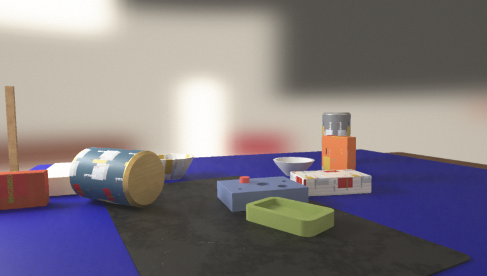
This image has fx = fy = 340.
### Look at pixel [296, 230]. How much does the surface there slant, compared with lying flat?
90°.

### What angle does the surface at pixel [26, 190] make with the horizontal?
90°.

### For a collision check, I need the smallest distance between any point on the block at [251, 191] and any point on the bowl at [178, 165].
14 cm.

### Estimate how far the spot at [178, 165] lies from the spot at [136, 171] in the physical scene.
19 cm.

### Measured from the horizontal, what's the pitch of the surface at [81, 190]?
61°.

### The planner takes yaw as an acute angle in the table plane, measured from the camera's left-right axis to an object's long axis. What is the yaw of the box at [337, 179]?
11°.

